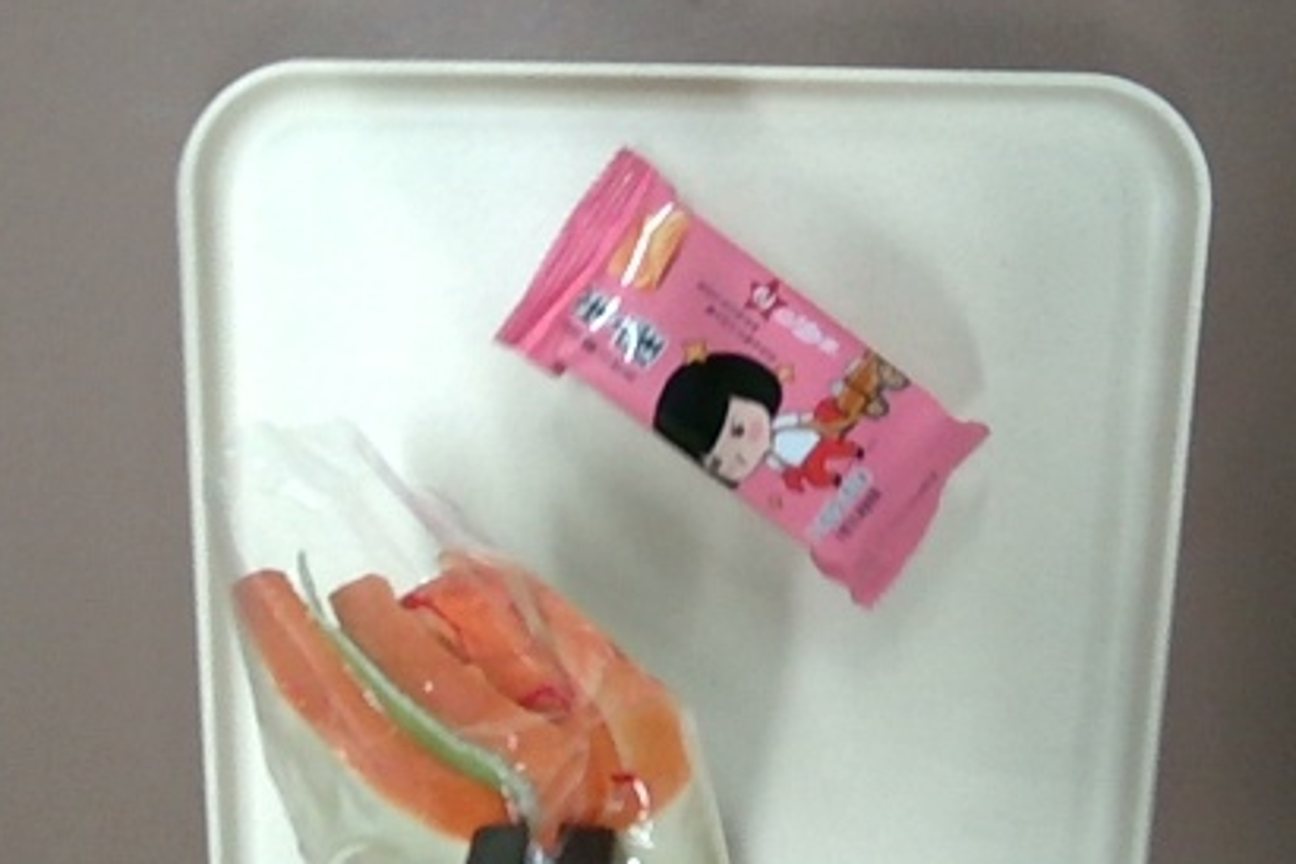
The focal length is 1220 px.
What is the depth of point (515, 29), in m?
0.323
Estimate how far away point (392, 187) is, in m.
0.330
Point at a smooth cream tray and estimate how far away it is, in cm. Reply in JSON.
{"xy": [994, 755], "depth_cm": 35.1}
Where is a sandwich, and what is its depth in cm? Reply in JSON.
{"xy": [461, 733], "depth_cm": 16.4}
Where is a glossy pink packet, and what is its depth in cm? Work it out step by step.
Position in the image: (742, 379)
Edge pixels: (560, 238), (932, 514)
Size in pixels = √((932 − 560)² + (514 − 238)²) = 463 px
Physical size ≈ 12.0 cm
Distance from the camera = focal length × physical size ÷ size in pixels = 1220 × 12.0 ÷ 463 = 31.6 cm
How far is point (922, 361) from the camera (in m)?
0.331
